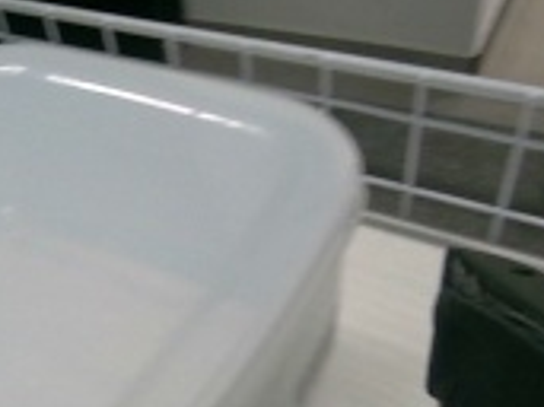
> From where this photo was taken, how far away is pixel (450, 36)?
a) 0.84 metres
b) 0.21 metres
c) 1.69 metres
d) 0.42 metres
c
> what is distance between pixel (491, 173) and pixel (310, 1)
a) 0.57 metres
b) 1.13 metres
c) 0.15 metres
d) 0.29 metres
a
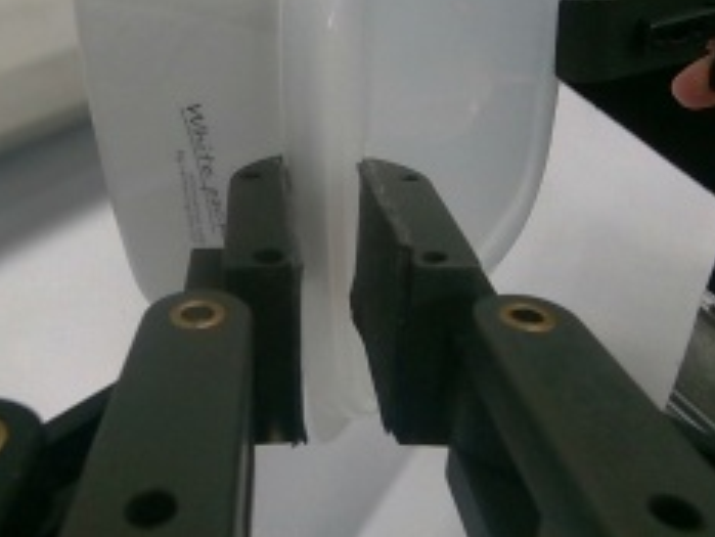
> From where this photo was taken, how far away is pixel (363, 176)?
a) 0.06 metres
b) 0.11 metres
b
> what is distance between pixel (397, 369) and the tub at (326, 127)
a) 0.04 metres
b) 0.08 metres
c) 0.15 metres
a
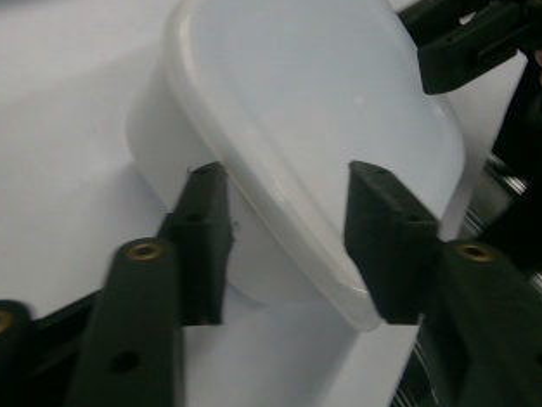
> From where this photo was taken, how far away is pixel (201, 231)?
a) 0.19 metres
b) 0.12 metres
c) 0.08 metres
c
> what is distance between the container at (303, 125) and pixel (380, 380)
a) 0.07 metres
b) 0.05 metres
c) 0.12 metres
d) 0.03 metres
c
